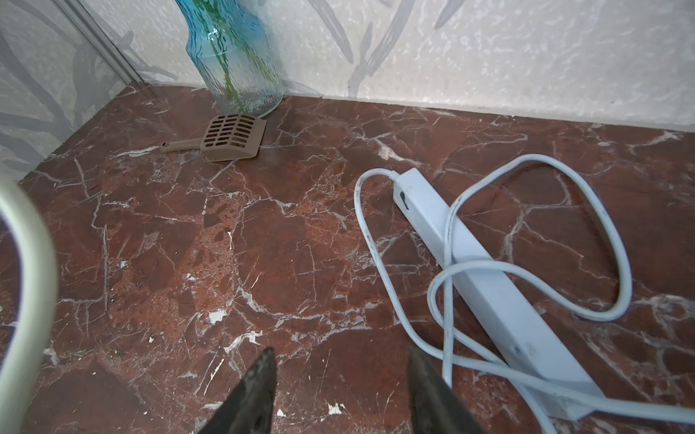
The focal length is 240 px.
If the power strip is the target, which direction of camera turn would worsen the aim, left or right?
left
To slide the power strip to the horizontal centre of the photo, which way should it move, right or left?
left
